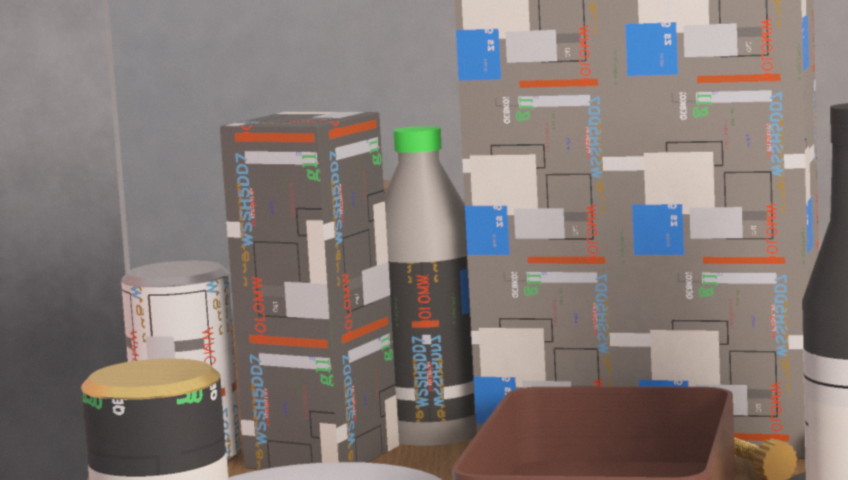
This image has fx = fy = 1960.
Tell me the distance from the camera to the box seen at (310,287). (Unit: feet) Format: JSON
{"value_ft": 3.8}

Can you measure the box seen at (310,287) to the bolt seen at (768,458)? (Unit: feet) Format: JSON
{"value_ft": 0.9}

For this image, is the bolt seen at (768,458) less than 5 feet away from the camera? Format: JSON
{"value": true}

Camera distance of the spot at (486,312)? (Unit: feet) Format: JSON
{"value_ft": 4.0}

